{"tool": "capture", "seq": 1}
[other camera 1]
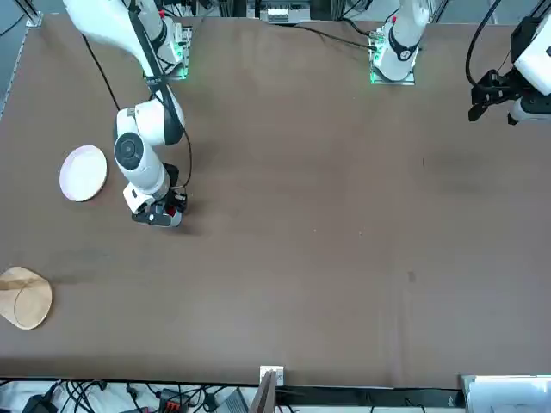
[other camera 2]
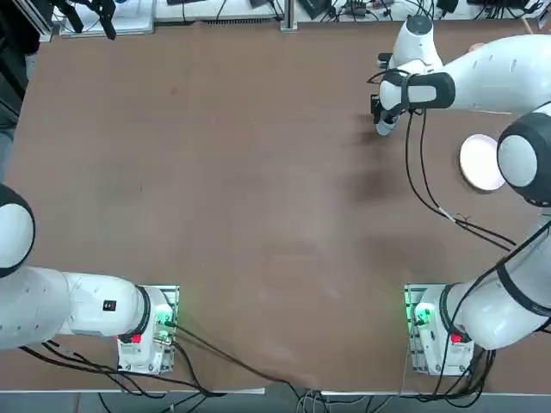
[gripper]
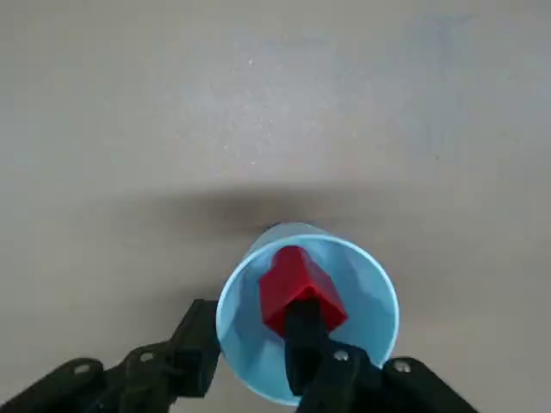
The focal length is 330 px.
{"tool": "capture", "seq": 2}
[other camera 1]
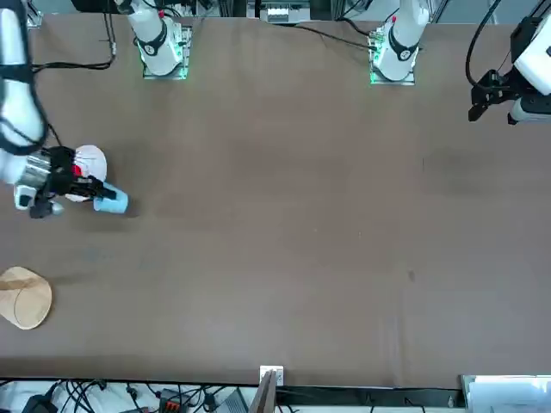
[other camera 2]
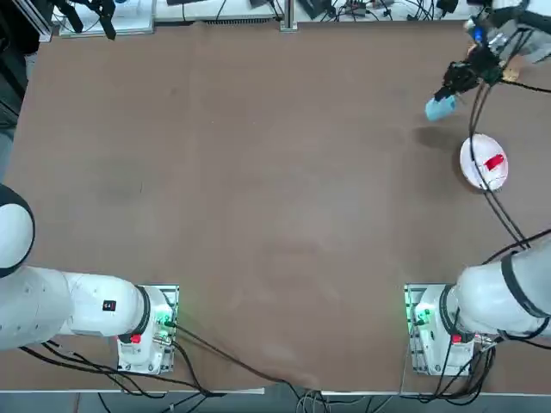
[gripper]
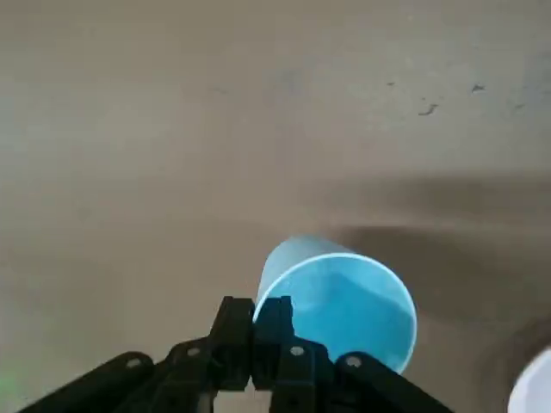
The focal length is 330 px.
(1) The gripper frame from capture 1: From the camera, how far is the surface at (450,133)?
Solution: 210 mm
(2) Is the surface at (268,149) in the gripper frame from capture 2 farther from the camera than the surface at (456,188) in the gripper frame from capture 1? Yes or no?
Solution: Yes
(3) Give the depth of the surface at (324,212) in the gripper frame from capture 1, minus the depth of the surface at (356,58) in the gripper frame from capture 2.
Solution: -57 mm
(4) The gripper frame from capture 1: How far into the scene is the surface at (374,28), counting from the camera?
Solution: 199 mm
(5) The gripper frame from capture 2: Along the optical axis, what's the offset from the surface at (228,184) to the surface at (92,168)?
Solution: 78 mm
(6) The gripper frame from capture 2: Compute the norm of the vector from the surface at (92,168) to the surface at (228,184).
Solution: 203 mm
